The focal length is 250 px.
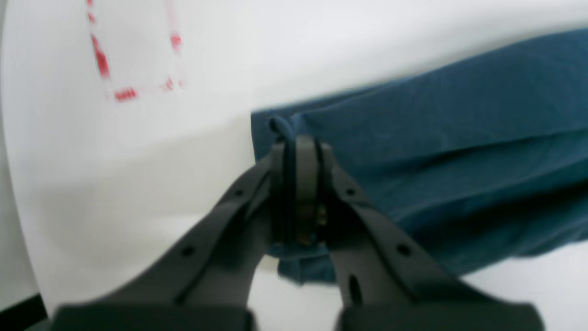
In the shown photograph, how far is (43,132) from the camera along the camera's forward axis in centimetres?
25.9

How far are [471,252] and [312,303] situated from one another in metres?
0.124

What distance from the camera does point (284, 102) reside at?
0.669 ft

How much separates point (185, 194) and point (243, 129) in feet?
0.268

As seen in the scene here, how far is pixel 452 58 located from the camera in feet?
0.581

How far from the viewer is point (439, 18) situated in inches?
7.00

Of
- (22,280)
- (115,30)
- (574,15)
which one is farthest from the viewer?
(22,280)

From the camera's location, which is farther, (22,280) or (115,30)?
(22,280)

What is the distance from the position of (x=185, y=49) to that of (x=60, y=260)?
255 millimetres

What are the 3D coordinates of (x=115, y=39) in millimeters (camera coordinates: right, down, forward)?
(-175, -123, 235)

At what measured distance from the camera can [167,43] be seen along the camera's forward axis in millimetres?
224

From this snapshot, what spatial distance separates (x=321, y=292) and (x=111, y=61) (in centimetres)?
28.6

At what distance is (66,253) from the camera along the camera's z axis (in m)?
0.257

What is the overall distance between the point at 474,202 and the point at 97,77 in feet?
1.115

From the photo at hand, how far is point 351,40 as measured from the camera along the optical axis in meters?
0.191

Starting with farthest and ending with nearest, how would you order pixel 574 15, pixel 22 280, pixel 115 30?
pixel 22 280 > pixel 115 30 > pixel 574 15

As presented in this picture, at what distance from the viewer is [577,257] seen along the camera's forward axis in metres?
0.168

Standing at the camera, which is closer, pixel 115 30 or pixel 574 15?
pixel 574 15

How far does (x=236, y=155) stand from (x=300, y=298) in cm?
13.1

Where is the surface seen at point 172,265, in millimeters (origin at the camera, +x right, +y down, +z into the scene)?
(-29, 22, 57)

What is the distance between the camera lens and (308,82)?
7.86 inches

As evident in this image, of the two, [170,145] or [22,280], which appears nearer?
[170,145]

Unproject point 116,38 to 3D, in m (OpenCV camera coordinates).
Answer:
(-0.173, -0.123, 0.235)
